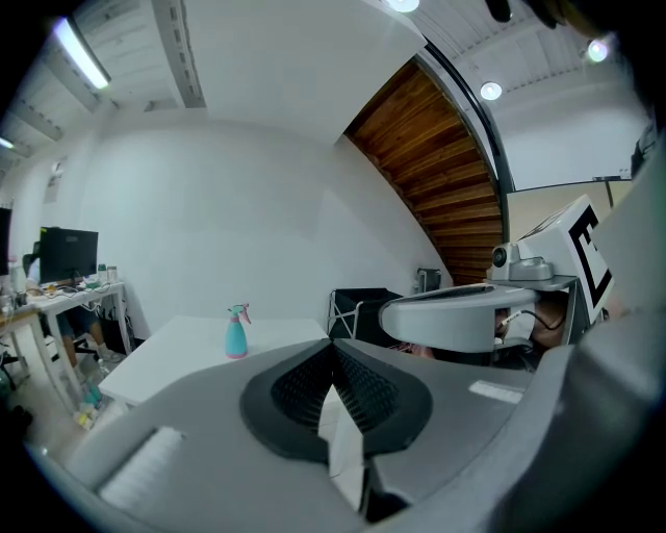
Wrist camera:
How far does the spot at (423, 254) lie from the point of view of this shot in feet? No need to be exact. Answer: 8 ft
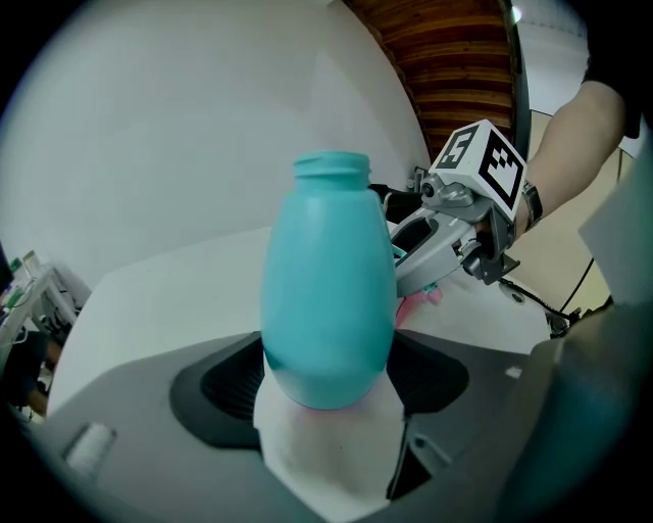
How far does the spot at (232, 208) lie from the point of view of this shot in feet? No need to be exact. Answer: 3 ft
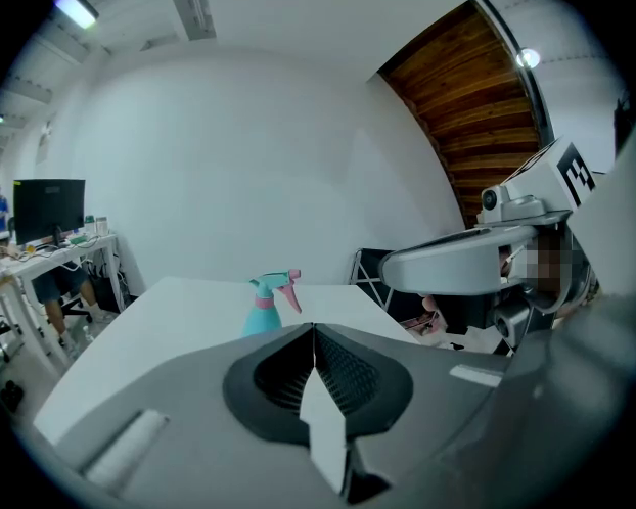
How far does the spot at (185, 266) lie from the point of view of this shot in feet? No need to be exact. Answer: 3 ft
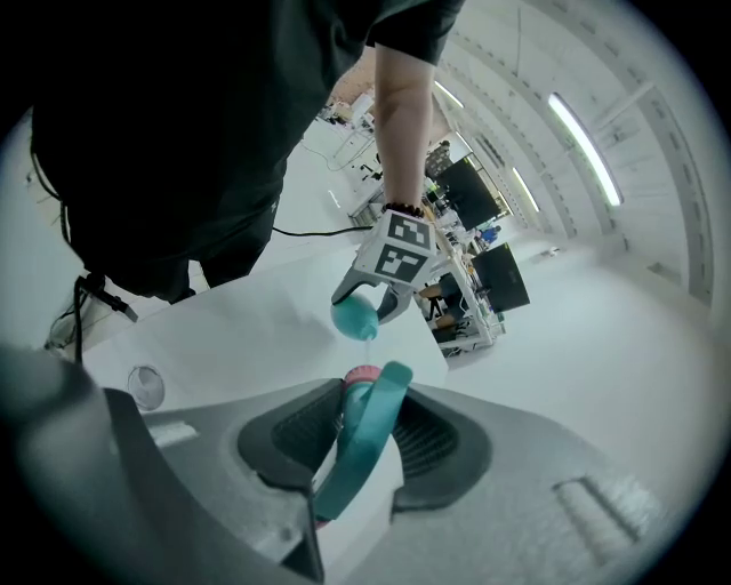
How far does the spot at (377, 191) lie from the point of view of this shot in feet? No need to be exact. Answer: 5 ft
